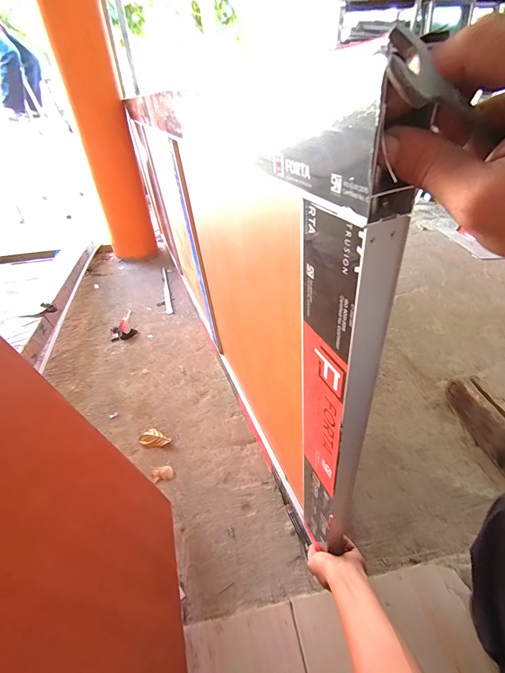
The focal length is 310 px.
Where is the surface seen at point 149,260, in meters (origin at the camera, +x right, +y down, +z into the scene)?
(-0.614, -0.454, 1.858)

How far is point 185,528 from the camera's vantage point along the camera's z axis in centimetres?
69.9

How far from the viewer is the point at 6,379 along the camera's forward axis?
38.5 centimetres

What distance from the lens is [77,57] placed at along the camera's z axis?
129.8 cm

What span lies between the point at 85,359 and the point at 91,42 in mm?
1315

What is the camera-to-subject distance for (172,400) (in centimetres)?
99.6

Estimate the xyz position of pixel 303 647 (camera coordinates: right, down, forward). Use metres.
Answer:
(0.088, 0.537, 0.538)

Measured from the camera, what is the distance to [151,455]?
2.807ft

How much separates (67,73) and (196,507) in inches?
68.51

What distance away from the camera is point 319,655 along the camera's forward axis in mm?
530

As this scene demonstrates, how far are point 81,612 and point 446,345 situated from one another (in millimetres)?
1318

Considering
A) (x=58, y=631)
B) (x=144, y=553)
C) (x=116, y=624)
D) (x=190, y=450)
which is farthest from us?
(x=190, y=450)

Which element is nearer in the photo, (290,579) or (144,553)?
(144,553)

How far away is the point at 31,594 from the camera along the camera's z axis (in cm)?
30.9

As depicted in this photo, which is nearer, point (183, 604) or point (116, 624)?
point (116, 624)

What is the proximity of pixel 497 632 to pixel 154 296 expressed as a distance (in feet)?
4.888

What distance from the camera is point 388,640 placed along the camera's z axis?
14.54 inches

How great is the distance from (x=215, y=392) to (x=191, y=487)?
31.4 centimetres

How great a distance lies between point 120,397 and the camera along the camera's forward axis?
1.020m

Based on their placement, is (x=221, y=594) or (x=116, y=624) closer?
(x=116, y=624)

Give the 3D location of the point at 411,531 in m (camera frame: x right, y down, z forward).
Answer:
(0.353, 0.431, 0.689)

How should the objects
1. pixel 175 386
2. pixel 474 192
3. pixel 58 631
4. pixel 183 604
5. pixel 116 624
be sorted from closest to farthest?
pixel 474 192
pixel 58 631
pixel 116 624
pixel 183 604
pixel 175 386

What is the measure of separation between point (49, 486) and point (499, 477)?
3.183 feet
